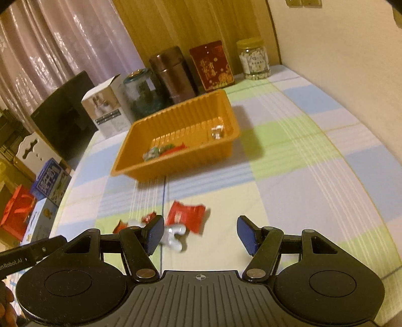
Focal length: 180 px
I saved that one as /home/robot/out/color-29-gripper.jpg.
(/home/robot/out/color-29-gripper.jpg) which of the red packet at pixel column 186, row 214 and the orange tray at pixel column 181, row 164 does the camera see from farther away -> The orange tray.
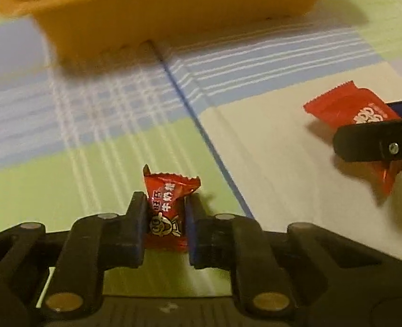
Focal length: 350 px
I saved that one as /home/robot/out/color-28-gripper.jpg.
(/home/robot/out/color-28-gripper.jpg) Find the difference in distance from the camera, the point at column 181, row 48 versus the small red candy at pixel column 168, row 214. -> Approximately 9.2cm.
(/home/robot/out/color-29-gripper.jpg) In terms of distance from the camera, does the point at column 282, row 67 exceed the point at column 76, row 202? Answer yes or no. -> Yes.
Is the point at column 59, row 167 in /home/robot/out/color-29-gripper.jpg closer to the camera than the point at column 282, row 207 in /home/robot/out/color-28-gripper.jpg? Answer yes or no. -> No.
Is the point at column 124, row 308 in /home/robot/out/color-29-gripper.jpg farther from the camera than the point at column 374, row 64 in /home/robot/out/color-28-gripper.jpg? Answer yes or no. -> No.
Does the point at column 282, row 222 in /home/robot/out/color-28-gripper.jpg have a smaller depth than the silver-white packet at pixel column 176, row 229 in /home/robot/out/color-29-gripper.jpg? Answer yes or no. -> Yes.
